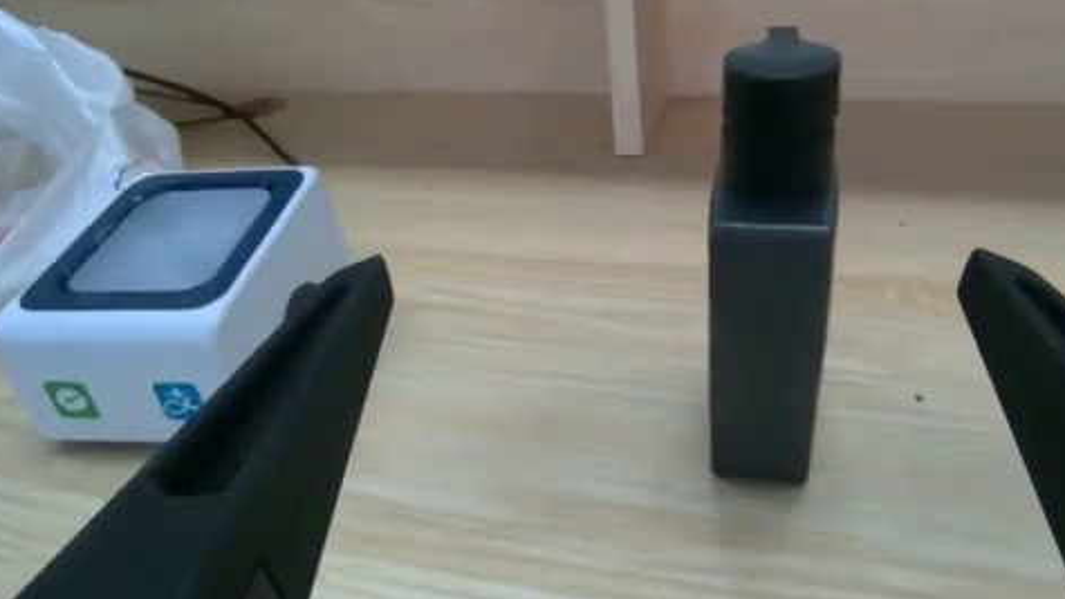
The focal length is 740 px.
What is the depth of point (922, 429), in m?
0.27
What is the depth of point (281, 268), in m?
0.30
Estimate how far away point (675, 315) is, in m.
0.34
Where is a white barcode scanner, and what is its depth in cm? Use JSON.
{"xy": [162, 297], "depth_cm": 27.6}
